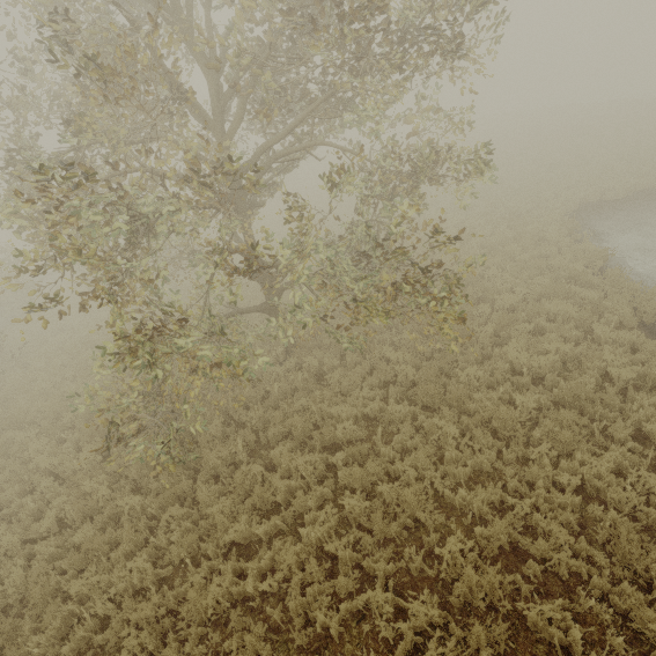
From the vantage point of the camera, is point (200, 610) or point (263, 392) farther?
point (263, 392)

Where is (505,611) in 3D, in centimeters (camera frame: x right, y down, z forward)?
(237, 382, 511)

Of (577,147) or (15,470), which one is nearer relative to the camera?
(15,470)

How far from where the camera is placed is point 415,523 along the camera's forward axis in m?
6.57

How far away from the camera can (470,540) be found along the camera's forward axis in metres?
5.61

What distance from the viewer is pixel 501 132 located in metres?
34.4

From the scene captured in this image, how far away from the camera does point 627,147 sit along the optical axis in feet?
71.6

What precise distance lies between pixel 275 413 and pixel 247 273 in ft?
11.7

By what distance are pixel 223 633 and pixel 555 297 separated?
1103cm

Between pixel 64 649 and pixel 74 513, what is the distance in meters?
2.82

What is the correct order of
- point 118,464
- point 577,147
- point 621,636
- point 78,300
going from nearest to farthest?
point 621,636, point 118,464, point 78,300, point 577,147

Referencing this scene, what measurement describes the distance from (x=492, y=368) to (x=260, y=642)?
718 cm

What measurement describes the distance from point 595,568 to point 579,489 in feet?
4.69

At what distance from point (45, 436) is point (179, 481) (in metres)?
5.75

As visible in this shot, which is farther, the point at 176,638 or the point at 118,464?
the point at 118,464

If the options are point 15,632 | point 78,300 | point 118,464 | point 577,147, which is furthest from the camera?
point 577,147

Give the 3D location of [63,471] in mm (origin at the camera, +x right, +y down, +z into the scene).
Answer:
(-6891, 3725, 9384)

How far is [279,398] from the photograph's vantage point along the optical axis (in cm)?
992

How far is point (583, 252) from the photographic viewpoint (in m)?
12.2

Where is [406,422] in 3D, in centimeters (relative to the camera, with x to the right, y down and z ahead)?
(176, 214, 845)

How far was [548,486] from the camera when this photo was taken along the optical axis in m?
6.58

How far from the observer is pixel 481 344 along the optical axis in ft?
33.5
